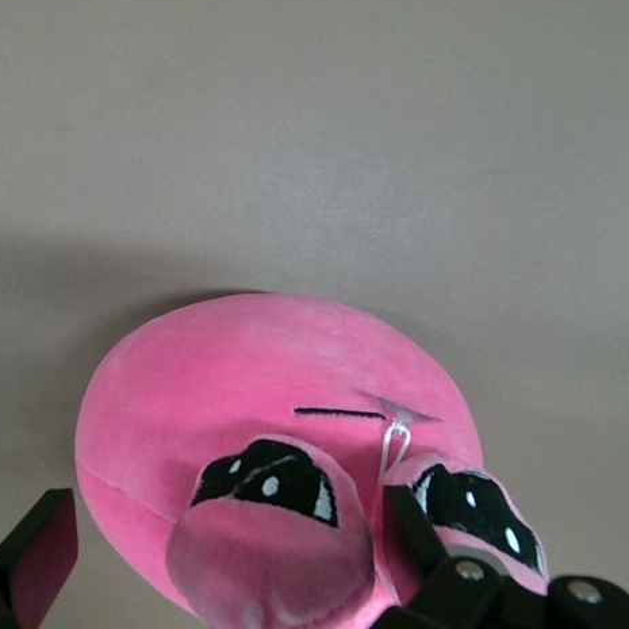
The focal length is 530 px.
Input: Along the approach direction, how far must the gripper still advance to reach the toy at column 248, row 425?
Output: 1.6 cm.
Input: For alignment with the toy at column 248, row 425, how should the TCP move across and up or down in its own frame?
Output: 0.6 cm to the right, 1.8 cm up.
